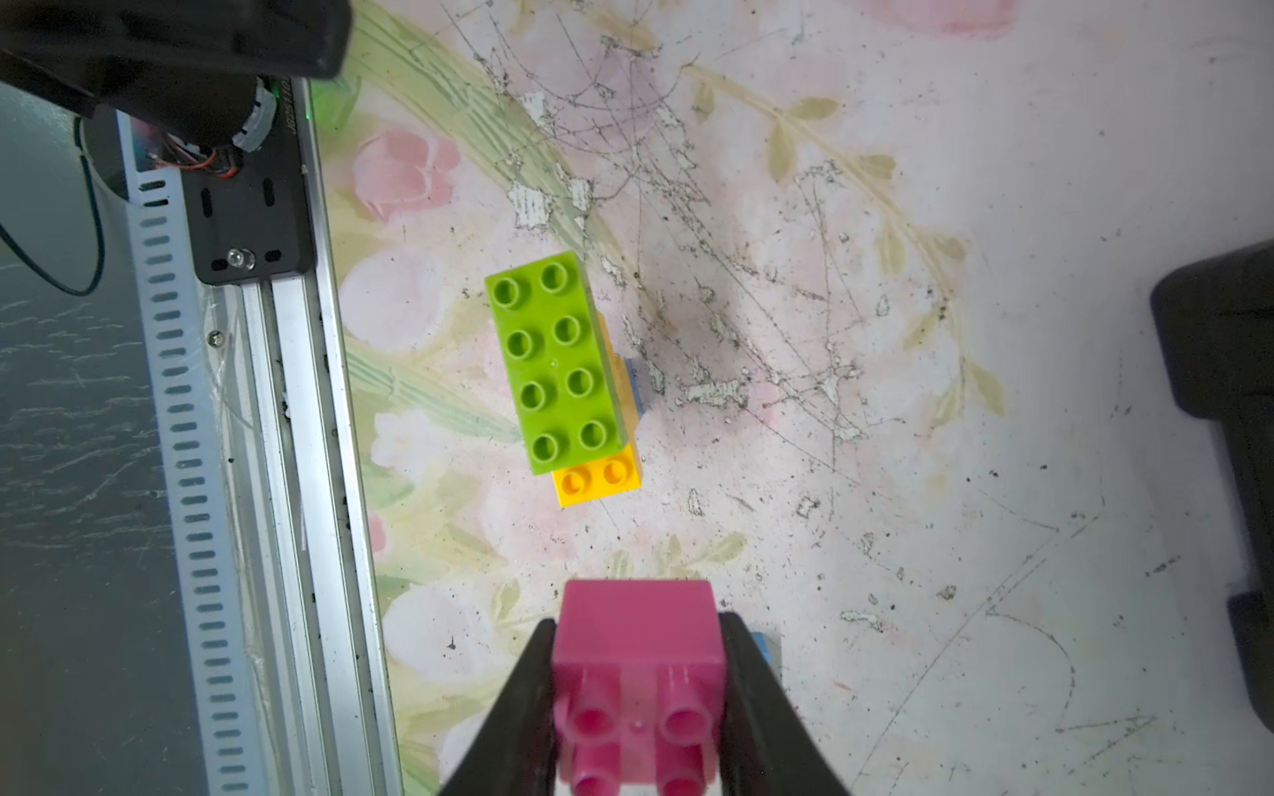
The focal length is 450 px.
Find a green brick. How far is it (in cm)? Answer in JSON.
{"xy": [541, 296], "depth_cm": 14.7}
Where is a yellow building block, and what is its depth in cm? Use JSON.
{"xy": [608, 476], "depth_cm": 16.5}
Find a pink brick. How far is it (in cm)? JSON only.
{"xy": [639, 653], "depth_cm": 7.9}
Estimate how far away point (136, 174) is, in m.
0.28
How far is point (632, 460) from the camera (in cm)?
16.4
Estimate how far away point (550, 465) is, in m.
0.15
